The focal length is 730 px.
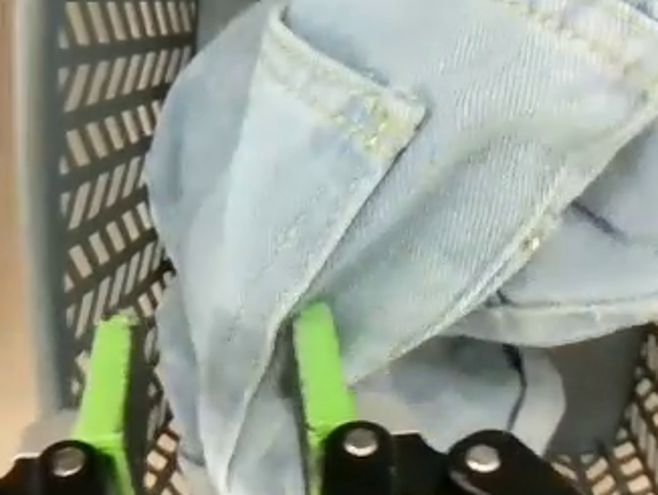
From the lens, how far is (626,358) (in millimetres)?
304

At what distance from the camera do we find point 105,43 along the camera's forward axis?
0.677 ft

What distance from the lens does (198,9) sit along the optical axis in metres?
0.279

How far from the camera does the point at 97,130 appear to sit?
0.211m

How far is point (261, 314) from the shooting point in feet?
0.436

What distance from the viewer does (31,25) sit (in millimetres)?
168

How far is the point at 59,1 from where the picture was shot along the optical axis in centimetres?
17.5

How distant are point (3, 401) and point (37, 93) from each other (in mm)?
245

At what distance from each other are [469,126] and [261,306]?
0.161ft

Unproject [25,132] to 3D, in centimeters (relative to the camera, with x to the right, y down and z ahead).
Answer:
(-7.9, -2.8, 17.7)

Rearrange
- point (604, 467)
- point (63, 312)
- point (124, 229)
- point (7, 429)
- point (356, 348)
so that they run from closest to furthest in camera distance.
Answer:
point (356, 348), point (63, 312), point (124, 229), point (604, 467), point (7, 429)

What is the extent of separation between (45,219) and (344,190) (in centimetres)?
10.1

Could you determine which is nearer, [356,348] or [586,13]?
[586,13]

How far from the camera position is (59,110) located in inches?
7.30

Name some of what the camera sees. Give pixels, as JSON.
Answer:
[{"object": "pale shorts", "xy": [519, 83]}]

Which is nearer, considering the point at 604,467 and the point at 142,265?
the point at 142,265

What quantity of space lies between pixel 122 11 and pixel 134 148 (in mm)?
48

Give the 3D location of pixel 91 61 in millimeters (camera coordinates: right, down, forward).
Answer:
(-69, -53, 200)
